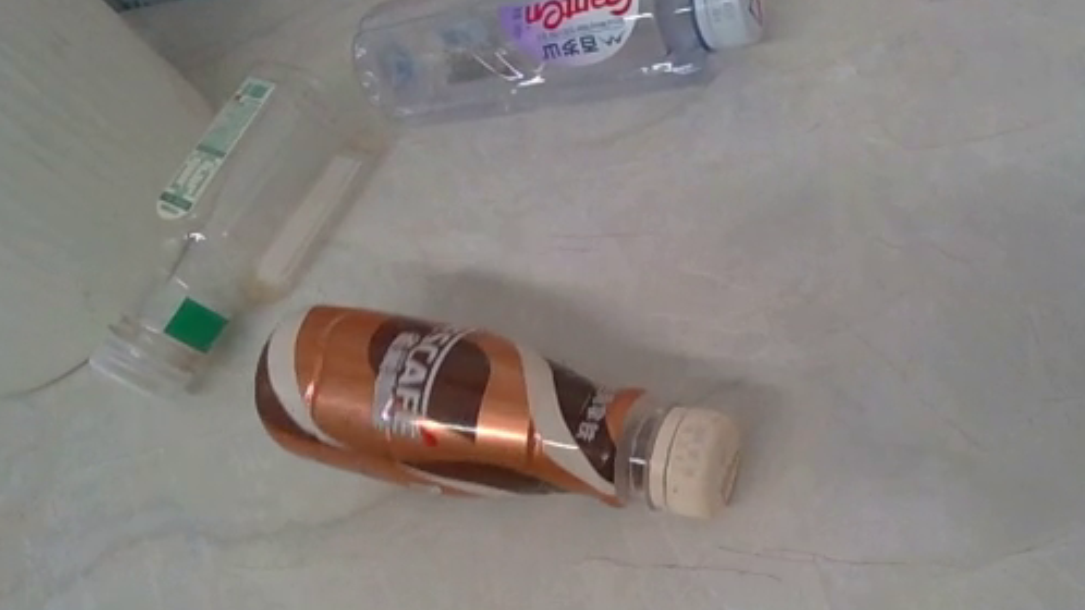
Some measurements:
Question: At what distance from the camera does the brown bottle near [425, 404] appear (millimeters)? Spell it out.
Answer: two hundred fifty-nine millimetres

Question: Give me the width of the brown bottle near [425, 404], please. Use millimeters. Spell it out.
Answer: forty-seven millimetres

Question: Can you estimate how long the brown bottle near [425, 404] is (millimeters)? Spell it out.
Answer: one hundred sixty-two millimetres

